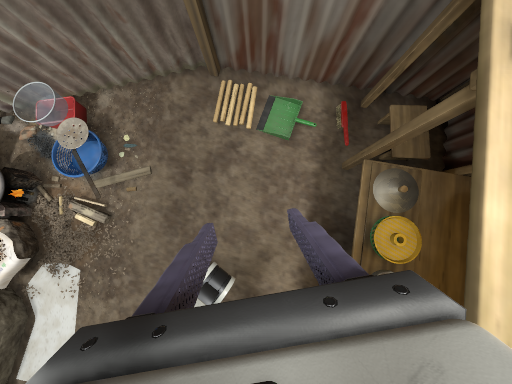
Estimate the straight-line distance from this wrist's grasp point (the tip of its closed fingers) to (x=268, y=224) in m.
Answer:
0.929

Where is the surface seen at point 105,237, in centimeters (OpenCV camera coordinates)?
(-89.6, 27.1, 112.4)

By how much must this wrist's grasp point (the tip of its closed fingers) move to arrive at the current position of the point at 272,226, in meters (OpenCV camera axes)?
(0.102, 0.167, 0.911)

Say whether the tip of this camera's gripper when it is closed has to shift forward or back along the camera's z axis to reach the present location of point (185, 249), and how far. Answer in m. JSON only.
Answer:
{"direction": "back", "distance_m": 0.058}

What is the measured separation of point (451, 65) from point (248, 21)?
1.037 meters

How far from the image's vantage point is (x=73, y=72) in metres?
1.075

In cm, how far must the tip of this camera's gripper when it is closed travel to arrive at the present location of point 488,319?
42.6

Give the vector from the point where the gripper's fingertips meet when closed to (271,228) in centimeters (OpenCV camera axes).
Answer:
(9.6, 17.8, 90.9)

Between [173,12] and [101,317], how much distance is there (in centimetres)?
165.5

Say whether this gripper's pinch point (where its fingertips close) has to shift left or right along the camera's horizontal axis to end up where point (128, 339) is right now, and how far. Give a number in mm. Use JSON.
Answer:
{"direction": "left", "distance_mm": 38}

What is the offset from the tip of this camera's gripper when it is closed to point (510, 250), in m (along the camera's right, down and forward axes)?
(0.429, 0.061, 0.110)

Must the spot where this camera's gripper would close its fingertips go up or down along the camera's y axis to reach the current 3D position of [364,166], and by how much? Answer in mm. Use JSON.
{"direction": "up", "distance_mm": 159}

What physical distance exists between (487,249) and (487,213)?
0.199 feet

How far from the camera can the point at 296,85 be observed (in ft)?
3.979

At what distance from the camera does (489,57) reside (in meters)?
0.360

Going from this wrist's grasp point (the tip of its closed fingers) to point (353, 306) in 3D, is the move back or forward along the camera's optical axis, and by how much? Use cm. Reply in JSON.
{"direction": "back", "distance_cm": 14.5}

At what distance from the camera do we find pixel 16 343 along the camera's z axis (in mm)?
1044

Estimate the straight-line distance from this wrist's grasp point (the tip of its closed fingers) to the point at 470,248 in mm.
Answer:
412

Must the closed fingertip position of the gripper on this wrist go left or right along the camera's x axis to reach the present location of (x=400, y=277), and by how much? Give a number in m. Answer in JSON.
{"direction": "right", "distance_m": 0.057}

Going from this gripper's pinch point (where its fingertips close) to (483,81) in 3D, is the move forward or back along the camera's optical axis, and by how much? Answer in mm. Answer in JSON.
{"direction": "forward", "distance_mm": 158}
